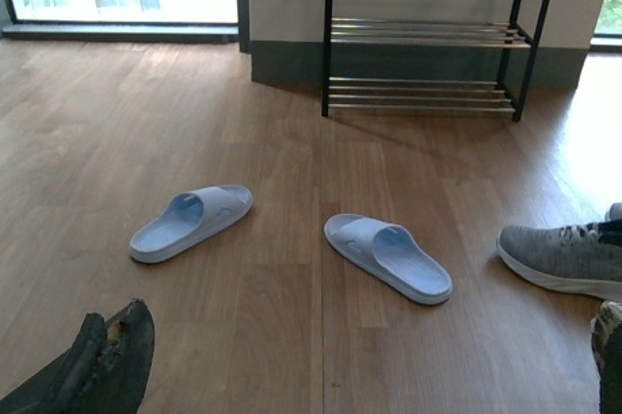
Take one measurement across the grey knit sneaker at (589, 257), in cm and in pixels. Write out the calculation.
Real size ≈ 10.9 cm
Edge pixels: (580, 293), (598, 223)
Size in pixels = √((598 − 580)² + (293 − 223)²) = 72 px
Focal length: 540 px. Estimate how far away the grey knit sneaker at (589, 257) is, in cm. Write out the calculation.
Distance = focal length × real size ÷ size in pixels = 540 × 10.9 ÷ 72 = 81.8 cm
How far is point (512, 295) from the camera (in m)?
0.821
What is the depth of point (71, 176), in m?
1.105
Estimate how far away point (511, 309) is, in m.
0.797
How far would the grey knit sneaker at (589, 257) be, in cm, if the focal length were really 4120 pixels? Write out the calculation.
Distance = focal length × real size ÷ size in pixels = 4120 × 10.9 ÷ 72 = 623.7 cm
